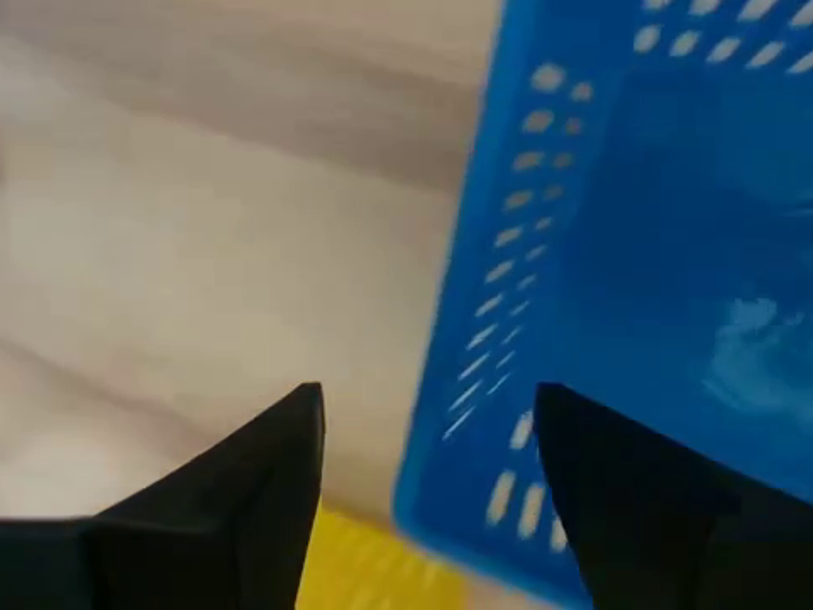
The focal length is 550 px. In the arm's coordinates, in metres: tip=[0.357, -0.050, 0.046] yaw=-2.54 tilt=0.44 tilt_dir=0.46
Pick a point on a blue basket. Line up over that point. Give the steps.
Blue basket: pixel (688, 277)
Where the gripper would land: (437, 401)
Gap right in the picture ~ 0.044 m
Gap up in the picture ~ 0.018 m
Picture right, in the arm's axes = (cos(yaw), sin(yaw)) = (cos(-2.54), sin(-2.54)) = (-0.824, -0.566)
Picture up, in the arm's axes = (-sin(yaw), cos(yaw)) = (0.566, -0.824)
Move = gap right * picture right + gap up * picture up = 0.044 * (-0.824, -0.566) + 0.018 * (0.566, -0.824) = (-0.026, -0.040) m
Goal = tip + move = (0.357, -0.050) + (-0.026, -0.040) = (0.331, -0.090) m
Length of the move = sqrt((-0.026)**2 + (-0.040)**2) = 0.048 m
Already lined up (within 0.02 m)? 0.048 >= 0.02, so no
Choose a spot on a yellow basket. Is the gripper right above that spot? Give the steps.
Yellow basket: pixel (368, 573)
Where the gripper would land: (437, 401)
Gap right in the picture ~ -0.042 m
Gap up in the picture ~ -0.101 m
Picture right, in the arm's axes = (cos(yaw), sin(yaw)) = (cos(-2.54), sin(-2.54)) = (-0.824, -0.566)
Picture up, in the arm's axes = (-sin(yaw), cos(yaw)) = (0.566, -0.824)
Move = gap right * picture right + gap up * picture up = -0.042 * (-0.824, -0.566) + (-0.101) * (0.566, -0.824) = (-0.023, 0.107) m
Goal = tip + move = (0.357, -0.050) + (-0.023, 0.107) = (0.334, 0.057) m
Length of the move = sqrt((-0.023)**2 + 0.107**2) = 0.109 m
Lined up (within 0.02 m)? 0.109 >= 0.02, so no
